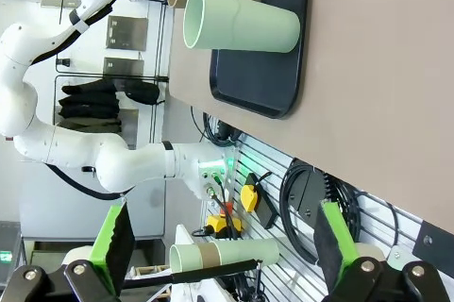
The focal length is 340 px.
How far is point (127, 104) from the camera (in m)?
4.384
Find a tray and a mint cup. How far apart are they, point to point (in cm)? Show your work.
Tray: at (258, 82), depth ≈ 61.0 cm
Mint cup: at (223, 21), depth ≈ 43.5 cm
Gap across the image ≈ 9.3 cm
Depth gap = 61.0 − 43.5 = 17.5 cm
Straight-line distance = √(gap across the image² + depth gap²) = √(9.3² + 17.5²) = 19.8 cm
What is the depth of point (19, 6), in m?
3.676
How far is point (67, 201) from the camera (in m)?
4.209
